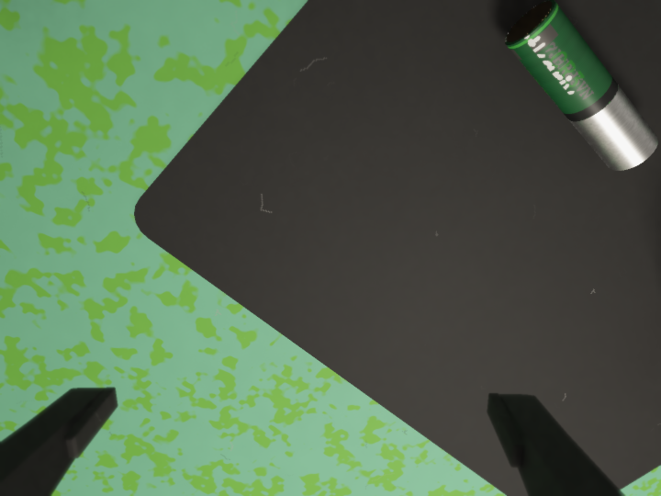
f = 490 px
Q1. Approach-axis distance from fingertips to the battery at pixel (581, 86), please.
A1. 3.4 in

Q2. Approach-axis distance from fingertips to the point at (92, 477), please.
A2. 4.6 in

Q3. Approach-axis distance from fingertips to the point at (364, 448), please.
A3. 5.1 in

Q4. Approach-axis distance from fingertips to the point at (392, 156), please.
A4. 4.0 in

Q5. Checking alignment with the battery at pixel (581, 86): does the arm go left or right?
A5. right

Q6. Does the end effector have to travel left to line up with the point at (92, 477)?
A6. yes

